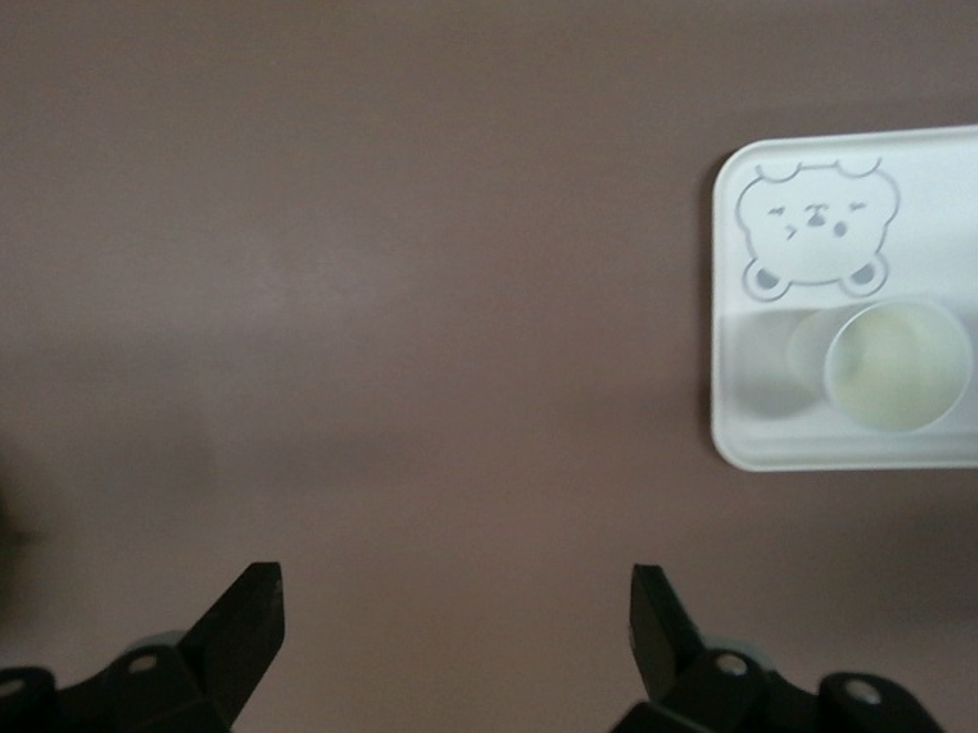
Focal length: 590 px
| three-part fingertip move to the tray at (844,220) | 9.6 in right, then 5.6 in up, then 9.4 in forward |
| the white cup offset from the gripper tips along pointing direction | 9.6 in |
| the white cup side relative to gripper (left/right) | right |
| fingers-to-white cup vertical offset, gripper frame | 1.9 in up |
